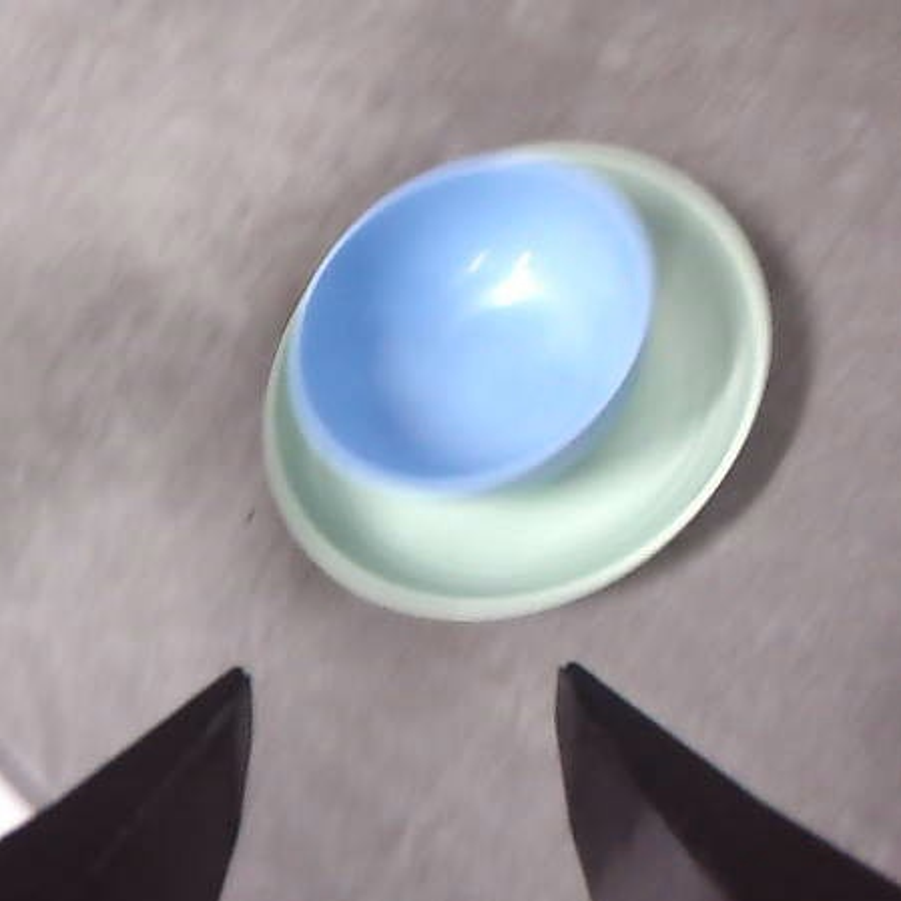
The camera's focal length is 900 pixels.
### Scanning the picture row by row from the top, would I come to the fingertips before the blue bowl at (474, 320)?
No.

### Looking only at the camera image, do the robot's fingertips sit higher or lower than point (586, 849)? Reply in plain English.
In the camera image, the robot's fingertips appear higher than point (586, 849).

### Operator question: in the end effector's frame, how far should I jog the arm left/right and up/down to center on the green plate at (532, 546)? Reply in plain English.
It's 49 millimetres right and 72 millimetres down.

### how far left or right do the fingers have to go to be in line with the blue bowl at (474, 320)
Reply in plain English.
Best guess: 31 millimetres right.

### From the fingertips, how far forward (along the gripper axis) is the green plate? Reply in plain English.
Around 197 millimetres forward.

